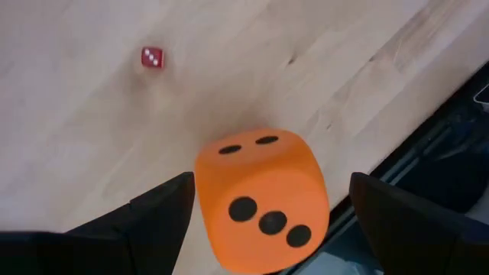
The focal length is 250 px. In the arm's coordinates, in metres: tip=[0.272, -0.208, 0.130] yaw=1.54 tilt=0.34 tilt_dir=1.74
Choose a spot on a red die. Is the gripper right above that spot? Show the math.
Red die: pixel (151, 53)
Where the gripper would land: (217, 129)
Gap right in the image ≈ -0.046 m
Gap up in the image ≈ 0.060 m
Image right, in the arm's axes = (cos(yaw), sin(yaw)) = (cos(1.54), sin(1.54)) = (0.031, 1.000)
Image up, in the arm's axes = (-sin(yaw), cos(yaw)) = (-1.000, 0.031)
Move = gap right * image right + gap up * image up = -0.046 * (0.031, 1.000) + 0.060 * (-1.000, 0.031) = (-0.061, -0.044) m
New position = tip + move = (0.272, -0.208) + (-0.061, -0.044) = (0.211, -0.252) m
Length of the move = sqrt((-0.061)^2 + (-0.044)^2) = 0.075 m
Lined up (within 0.02 m)? 0.075 >= 0.02, so no
